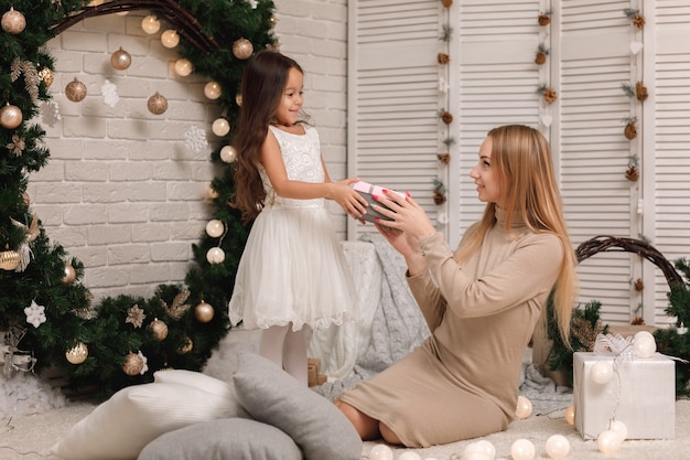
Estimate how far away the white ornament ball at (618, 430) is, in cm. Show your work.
Endpoints: (611, 421), (626, 438)
Physical size ≈ 6.6 cm
Size in the image = sqrt((626 - 611)^2 + (438 - 421)^2) = 23 px
Focal length ≈ 940 px
Distance = focal length * physical size / size in the image = 940 * 6.6 / 23 = 269.7 cm
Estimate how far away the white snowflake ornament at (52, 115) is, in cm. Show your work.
Endpoints: (51, 100), (51, 127)
Physical size ≈ 10.2 cm
Size in the image = 127 - 100 = 27 px
Distance = focal length * physical size / size in the image = 940 * 10.2 / 27 = 355.1 cm
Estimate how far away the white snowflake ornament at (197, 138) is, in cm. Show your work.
Endpoints: (195, 125), (195, 153)
Physical size ≈ 11.8 cm
Size in the image = 153 - 125 = 28 px
Distance = focal length * physical size / size in the image = 940 * 11.8 / 28 = 396.1 cm
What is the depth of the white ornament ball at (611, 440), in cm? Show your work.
Endpoints: (596, 441), (622, 441)
Physical size ≈ 7.4 cm
Size in the image = 622 - 596 = 26 px
Distance = focal length * physical size / size in the image = 940 * 7.4 / 26 = 267.5 cm
